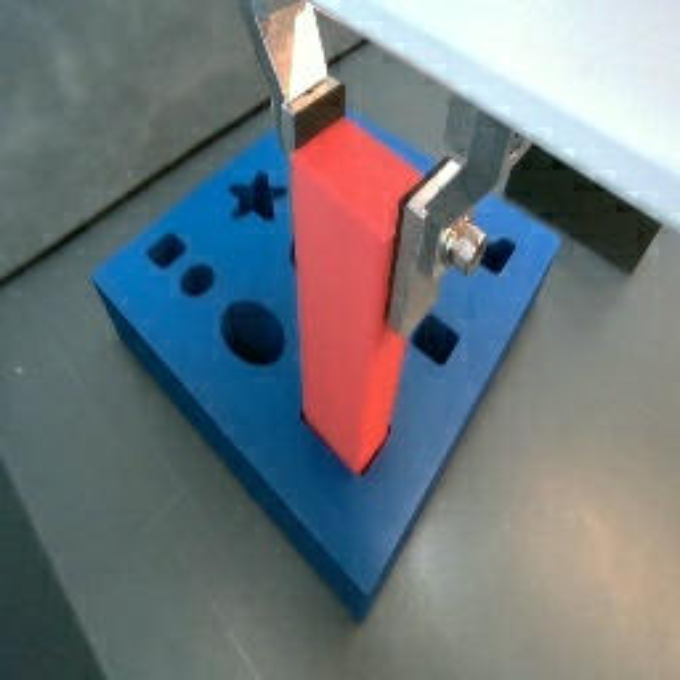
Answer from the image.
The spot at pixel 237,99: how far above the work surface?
16 millimeters
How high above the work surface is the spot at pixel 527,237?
47 millimeters
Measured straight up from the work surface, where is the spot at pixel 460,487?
0 millimeters
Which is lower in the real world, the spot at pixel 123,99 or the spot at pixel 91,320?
The spot at pixel 91,320
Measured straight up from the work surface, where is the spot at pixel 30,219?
21 millimeters
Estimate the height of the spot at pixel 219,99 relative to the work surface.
22 millimeters
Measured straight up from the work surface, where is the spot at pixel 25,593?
25 millimeters
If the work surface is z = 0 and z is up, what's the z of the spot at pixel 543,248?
46 millimeters
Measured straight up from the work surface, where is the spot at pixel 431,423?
47 millimeters
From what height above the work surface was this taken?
242 millimeters
